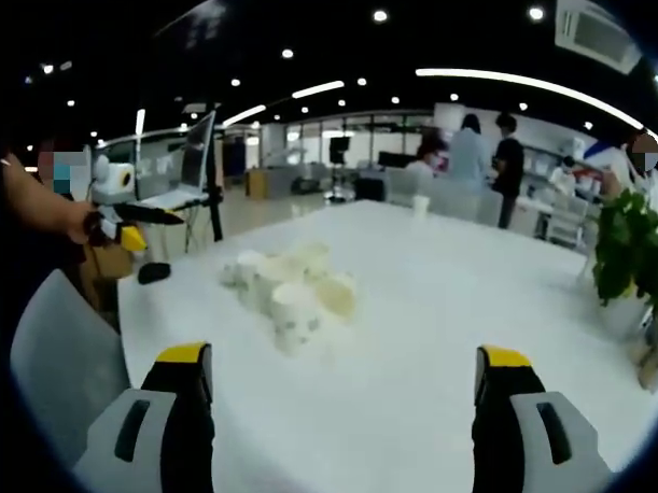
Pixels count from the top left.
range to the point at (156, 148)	4.567 metres
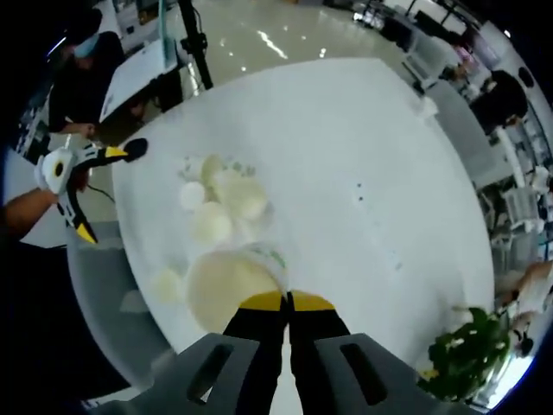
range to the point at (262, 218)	0.386 metres
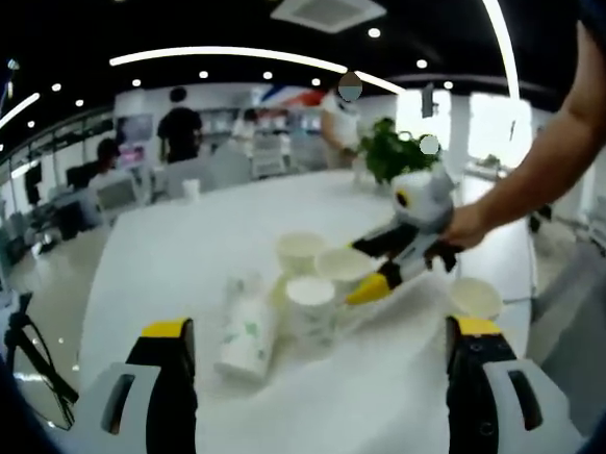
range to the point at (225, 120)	4.450 metres
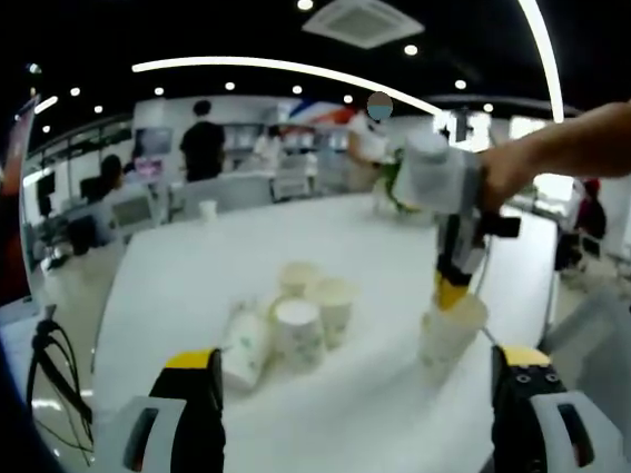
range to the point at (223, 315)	0.384 metres
